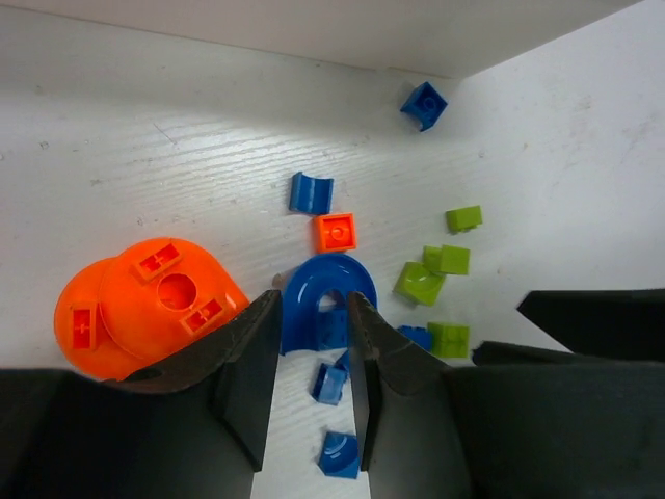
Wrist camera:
Suppose the image is mirrored top-to-bottom; is the tiny blue brick at (423, 104) then positioned lower in it than the lime green brick at (419, 285)?
=> yes
From the wrist camera's view, if the gripper slides right, is it moving toward or away from the tiny blue brick at (423, 104)?
=> toward
